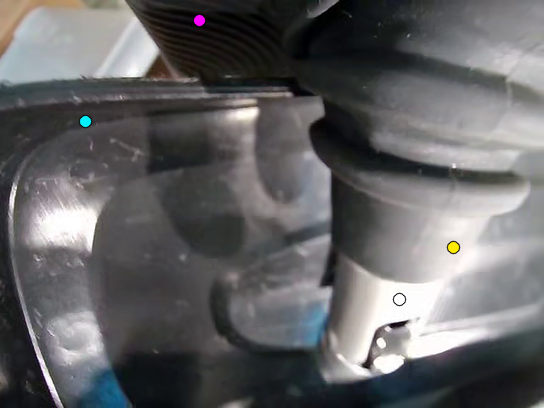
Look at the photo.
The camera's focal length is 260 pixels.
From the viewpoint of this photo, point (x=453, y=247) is 0.080m away.
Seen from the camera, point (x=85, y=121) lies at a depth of 0.085m.
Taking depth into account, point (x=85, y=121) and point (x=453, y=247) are 0.125m apart.
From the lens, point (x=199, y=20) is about 0.094m away.
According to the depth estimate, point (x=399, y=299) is 0.099m from the camera.
